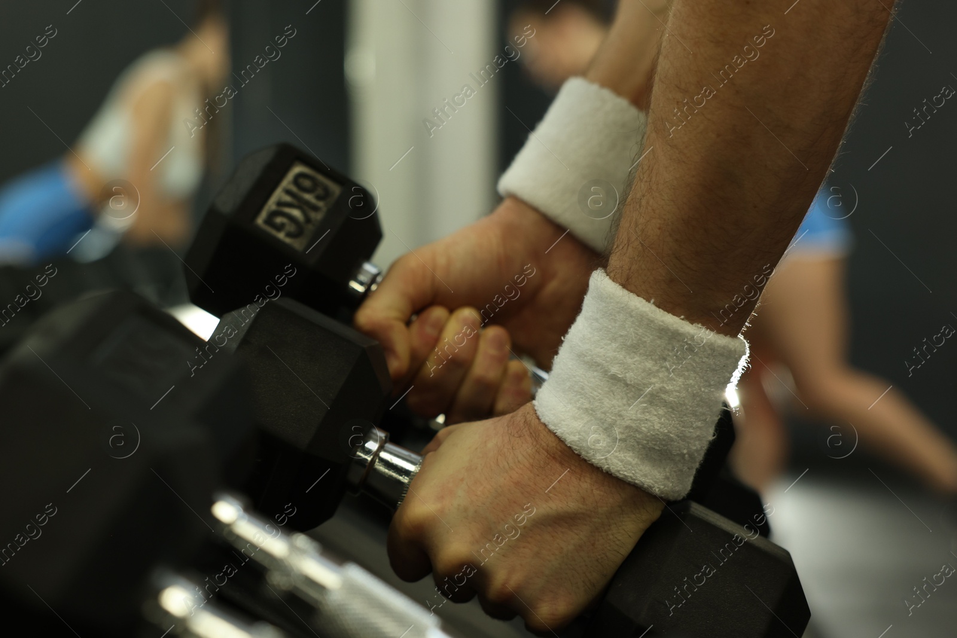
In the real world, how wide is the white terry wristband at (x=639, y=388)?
Around 8.0 cm
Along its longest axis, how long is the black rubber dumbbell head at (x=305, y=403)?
Around 9.0 cm
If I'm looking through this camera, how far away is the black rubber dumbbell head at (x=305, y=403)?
Around 34.6 cm
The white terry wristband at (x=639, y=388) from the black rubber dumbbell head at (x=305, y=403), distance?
Around 12.9 cm
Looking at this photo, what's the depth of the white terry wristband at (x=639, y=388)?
Around 33.1 cm
